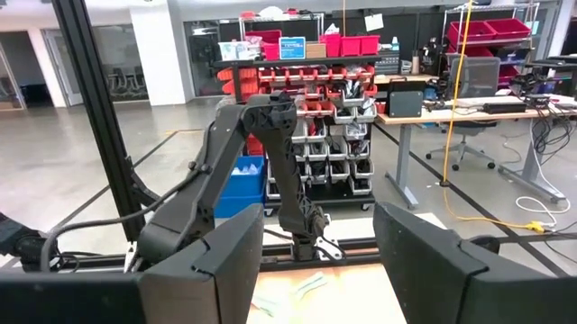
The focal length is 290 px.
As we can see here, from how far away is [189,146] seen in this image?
3.998 metres

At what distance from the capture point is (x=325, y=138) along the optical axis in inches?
88.38

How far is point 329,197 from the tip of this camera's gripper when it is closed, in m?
2.288

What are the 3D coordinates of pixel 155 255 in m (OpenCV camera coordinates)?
(-0.152, 0.104, 0.329)

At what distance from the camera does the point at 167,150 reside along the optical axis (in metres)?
3.896

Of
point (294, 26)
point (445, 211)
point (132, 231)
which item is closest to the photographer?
point (132, 231)

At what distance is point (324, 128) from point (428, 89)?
1369mm

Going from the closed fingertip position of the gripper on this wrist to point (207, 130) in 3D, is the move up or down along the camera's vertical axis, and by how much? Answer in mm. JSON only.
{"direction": "up", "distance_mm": 64}

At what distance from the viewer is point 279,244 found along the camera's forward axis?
72.4 centimetres

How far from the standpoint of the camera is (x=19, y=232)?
602mm

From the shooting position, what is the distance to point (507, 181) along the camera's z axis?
2751mm

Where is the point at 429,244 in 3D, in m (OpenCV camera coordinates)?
(0.034, 0.020, 0.070)

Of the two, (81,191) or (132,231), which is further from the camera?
(81,191)

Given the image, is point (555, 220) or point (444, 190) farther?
point (444, 190)

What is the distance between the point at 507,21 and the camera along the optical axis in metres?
4.235

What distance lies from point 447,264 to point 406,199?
8.620 ft

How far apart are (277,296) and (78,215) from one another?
2593 millimetres

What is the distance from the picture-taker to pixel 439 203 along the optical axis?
2.466 meters

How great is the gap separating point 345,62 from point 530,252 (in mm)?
1733

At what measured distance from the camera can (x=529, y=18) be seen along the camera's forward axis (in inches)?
174.94

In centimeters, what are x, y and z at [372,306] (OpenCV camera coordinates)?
(16.1, 27.6, 56.1)

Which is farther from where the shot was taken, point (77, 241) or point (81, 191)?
point (81, 191)

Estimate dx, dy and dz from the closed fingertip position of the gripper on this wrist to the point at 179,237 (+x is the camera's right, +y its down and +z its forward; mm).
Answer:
(-134, 64, 220)

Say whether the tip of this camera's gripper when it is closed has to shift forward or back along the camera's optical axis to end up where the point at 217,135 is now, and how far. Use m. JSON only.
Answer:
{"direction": "forward", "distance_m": 0.287}

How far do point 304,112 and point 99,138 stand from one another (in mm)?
1742

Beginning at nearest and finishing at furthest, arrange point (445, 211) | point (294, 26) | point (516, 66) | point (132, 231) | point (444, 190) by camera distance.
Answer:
point (132, 231), point (445, 211), point (444, 190), point (294, 26), point (516, 66)

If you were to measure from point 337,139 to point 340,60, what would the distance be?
591mm
